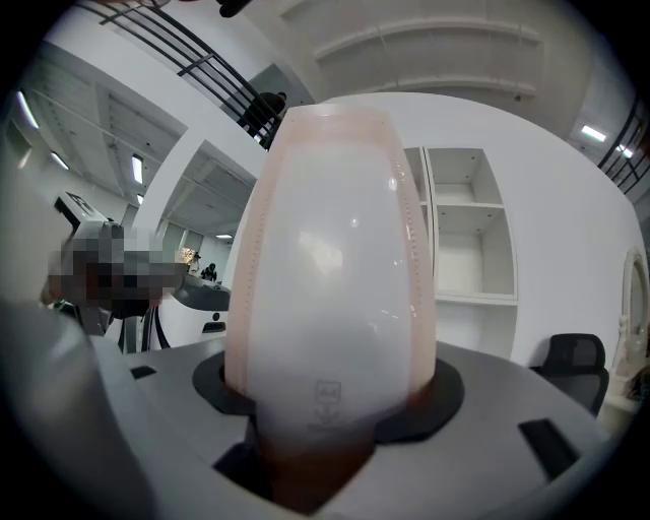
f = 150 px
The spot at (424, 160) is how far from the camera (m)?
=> 0.49
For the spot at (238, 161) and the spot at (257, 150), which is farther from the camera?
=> spot at (257, 150)
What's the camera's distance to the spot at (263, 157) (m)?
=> 1.80
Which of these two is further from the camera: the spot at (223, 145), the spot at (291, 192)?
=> spot at (223, 145)
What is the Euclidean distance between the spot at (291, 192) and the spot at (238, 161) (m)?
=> 2.03
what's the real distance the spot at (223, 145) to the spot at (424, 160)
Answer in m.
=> 1.86
